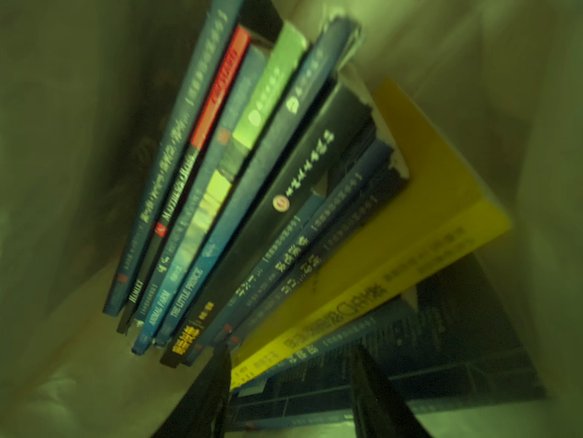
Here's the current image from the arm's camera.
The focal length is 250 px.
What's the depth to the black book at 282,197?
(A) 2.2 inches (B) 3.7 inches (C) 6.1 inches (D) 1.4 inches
(B) 3.7 inches
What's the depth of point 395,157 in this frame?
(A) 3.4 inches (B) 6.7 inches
(A) 3.4 inches
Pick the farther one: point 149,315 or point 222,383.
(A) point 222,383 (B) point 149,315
(B) point 149,315
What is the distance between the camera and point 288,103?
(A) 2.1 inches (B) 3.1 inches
(B) 3.1 inches
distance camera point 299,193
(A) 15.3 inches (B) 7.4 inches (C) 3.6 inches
(C) 3.6 inches
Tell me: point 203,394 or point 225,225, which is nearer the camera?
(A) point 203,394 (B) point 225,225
(A) point 203,394
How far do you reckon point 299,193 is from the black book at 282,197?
0.3 inches.
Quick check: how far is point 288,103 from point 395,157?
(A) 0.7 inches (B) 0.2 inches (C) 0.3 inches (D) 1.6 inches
(D) 1.6 inches
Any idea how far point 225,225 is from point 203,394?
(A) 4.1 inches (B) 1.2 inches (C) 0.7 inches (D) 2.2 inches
(D) 2.2 inches
